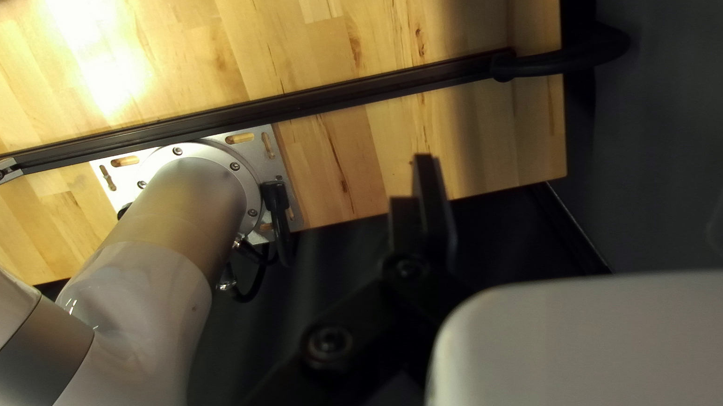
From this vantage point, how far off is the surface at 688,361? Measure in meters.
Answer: 0.065
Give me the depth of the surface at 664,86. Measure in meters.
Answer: 0.422
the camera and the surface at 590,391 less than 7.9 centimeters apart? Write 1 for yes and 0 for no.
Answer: 1
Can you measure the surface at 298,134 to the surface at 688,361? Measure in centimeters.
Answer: 44.8
